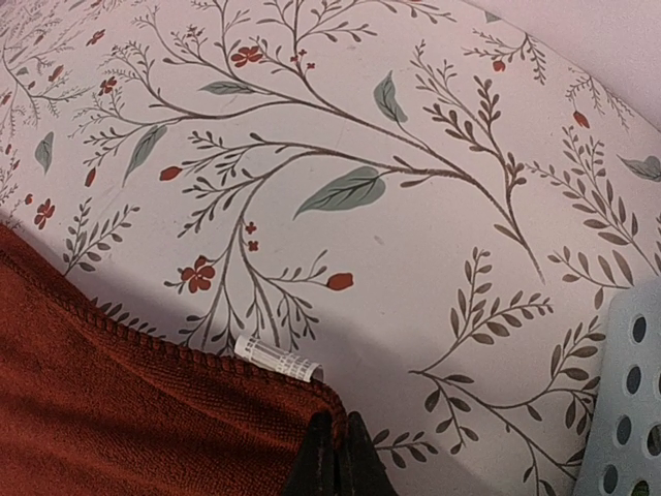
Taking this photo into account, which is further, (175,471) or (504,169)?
(504,169)

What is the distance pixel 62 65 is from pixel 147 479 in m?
0.268

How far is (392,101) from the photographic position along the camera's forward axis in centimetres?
13.1

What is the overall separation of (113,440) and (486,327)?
13.6 centimetres

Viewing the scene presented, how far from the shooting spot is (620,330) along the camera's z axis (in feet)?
0.309

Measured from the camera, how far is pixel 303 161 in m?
0.127

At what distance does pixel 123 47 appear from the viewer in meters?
0.172

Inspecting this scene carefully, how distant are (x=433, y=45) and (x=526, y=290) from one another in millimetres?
113

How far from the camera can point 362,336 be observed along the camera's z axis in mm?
107

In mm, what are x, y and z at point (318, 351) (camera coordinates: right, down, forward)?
(-4, 33, 107)

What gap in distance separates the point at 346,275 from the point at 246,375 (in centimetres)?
4.5

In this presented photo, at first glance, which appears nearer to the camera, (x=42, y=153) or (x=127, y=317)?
(x=127, y=317)

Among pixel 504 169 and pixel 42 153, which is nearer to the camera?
pixel 504 169

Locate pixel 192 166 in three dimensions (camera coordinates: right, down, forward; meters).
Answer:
(-0.057, -0.032, 0.134)

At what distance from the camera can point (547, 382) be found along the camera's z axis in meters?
0.094

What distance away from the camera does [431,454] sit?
0.093 meters

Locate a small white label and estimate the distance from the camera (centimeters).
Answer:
[277, 359], 9.8 centimeters

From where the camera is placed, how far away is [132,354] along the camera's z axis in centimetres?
10.2
